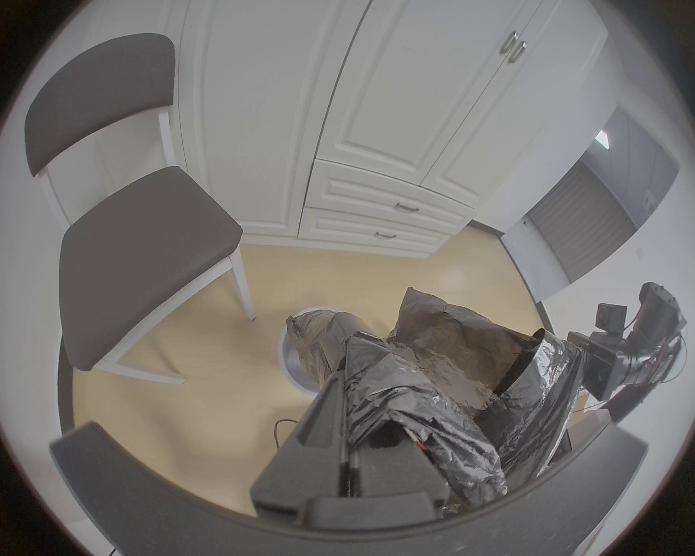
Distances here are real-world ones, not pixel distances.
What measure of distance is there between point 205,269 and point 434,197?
79.4cm

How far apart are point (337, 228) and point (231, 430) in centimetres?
84.5

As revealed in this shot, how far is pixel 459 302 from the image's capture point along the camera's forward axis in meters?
1.067

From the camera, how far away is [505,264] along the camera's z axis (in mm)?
1680

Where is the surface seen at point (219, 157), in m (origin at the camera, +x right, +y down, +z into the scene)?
(-0.377, -0.358, 0.426)

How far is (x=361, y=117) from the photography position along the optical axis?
16.31 inches

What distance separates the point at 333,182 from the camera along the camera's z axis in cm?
58.2

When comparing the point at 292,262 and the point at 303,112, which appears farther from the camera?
the point at 292,262

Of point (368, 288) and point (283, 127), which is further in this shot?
point (368, 288)

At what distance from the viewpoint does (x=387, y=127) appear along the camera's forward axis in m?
0.445

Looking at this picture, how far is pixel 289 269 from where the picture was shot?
798 millimetres

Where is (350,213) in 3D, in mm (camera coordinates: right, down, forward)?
(14, -260, 724)

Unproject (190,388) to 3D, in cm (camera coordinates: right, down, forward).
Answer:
(-51.0, 35.5, 44.0)

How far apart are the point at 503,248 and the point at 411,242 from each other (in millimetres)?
1851

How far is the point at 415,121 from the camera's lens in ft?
1.409

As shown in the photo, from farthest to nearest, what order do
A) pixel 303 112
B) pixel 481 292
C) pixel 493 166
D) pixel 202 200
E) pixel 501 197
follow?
pixel 501 197
pixel 481 292
pixel 493 166
pixel 303 112
pixel 202 200

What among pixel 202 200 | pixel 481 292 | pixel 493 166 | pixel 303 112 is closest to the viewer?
pixel 202 200

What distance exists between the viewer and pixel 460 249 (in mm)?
1414

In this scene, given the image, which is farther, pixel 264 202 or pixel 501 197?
pixel 501 197

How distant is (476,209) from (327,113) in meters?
0.795

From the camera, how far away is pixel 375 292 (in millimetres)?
887

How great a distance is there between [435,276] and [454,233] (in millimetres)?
299

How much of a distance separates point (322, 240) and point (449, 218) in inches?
24.23
